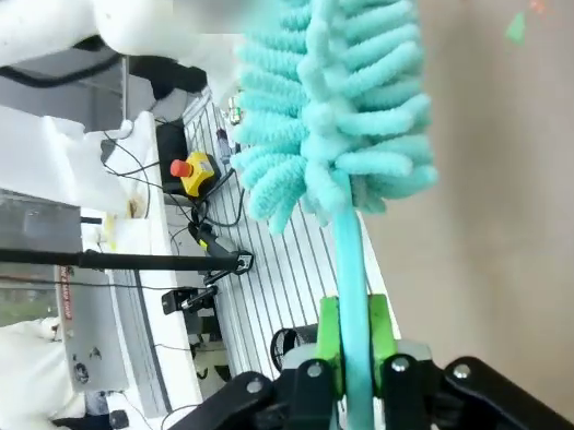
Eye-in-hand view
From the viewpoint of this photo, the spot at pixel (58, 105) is 256.4 cm away.
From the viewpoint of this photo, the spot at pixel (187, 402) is 74.5 cm away.
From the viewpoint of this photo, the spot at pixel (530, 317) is 30.5 cm away.
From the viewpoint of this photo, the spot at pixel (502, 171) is 33.6 cm away.
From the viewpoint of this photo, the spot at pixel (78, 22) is 52.3 cm away.
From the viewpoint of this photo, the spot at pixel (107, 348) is 94.0 cm away.
